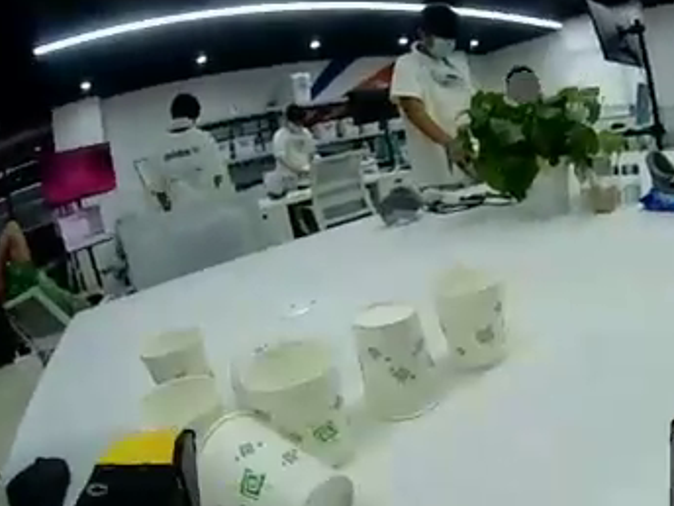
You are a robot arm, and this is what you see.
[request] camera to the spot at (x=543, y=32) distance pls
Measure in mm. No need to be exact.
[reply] 5143
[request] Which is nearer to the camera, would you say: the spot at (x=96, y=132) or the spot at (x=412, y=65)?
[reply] spot at (x=412, y=65)
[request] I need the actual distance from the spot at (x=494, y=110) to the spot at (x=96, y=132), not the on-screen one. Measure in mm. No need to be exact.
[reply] 4710
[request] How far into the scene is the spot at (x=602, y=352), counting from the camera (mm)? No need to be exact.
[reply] 315
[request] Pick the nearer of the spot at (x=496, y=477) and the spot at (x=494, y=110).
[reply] spot at (x=496, y=477)
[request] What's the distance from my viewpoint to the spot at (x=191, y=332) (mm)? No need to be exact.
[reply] 403
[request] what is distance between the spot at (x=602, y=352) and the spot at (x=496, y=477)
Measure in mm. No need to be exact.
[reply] 173
